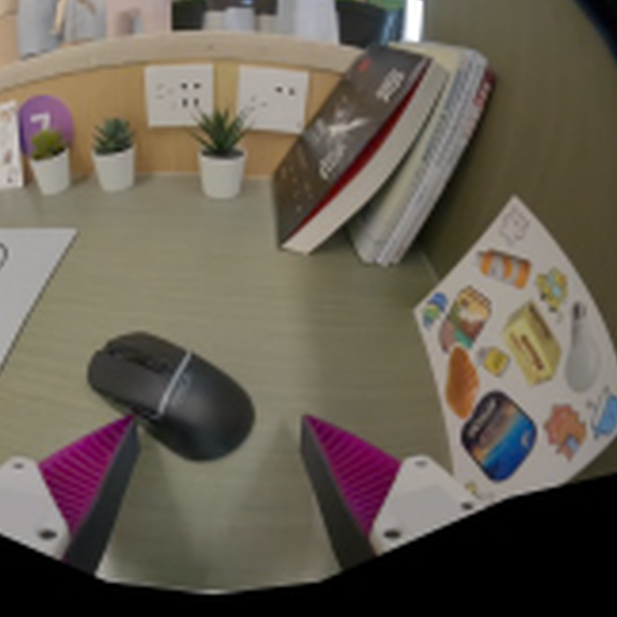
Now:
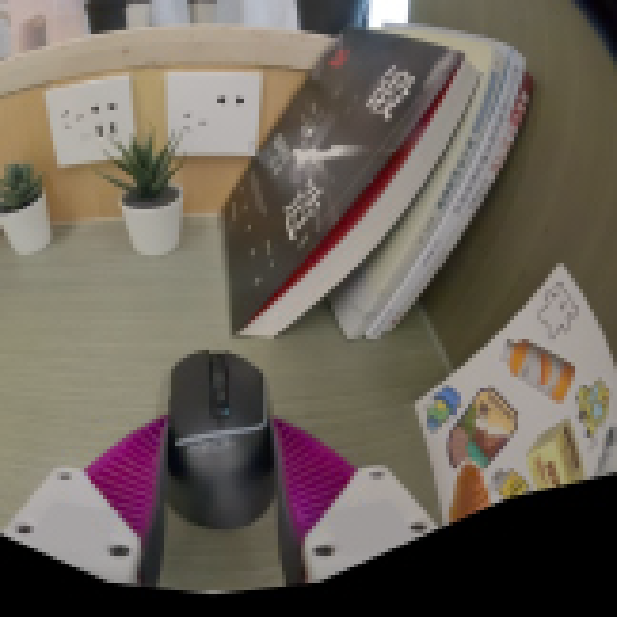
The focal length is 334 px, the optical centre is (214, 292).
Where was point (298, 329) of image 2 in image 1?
[326, 250]
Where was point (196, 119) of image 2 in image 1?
[259, 102]
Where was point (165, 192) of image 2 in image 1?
[233, 151]
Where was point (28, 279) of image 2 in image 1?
[116, 207]
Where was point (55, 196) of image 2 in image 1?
[140, 150]
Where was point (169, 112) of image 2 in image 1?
[240, 95]
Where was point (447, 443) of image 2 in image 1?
[439, 335]
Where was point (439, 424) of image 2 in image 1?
[433, 321]
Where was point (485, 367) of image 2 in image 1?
[463, 273]
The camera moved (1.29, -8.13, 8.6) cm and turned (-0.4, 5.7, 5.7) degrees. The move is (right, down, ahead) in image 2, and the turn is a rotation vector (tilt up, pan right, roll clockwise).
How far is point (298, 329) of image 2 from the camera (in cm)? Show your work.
In image 1: (326, 250)
Lens distortion: small
Without the rotation = (326, 250) rotated by (0.4, -5.7, -5.7) degrees = (286, 240)
Shift in y = 240 - 329 = -89 px
Pixels from centre = 240 - 292 = -52 px
Depth = (focal length * move down - pixels from centre * move ahead) / shift = (334 * (-8.13) - (-52) * 8.6) / (-89) = (-2715.42 - (-447.2)) / (-89) = -2268.22 / (-89) = 25.5 cm
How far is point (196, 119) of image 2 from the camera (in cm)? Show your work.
In image 1: (259, 102)
Lens distortion: too large to triangulate
Depth ≈ 28.1 cm
